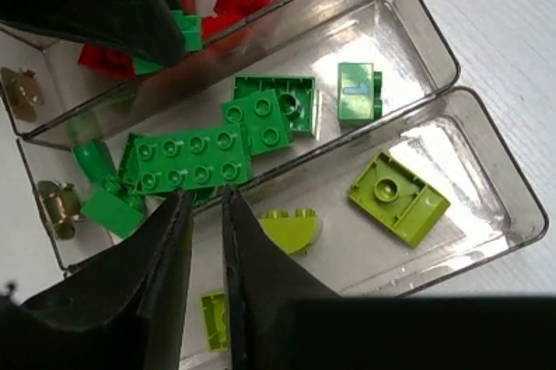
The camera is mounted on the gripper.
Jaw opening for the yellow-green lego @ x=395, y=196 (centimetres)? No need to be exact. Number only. 3
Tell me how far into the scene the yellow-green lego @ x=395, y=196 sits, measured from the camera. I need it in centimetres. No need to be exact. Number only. 29
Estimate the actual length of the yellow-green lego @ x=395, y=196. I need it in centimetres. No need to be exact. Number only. 5
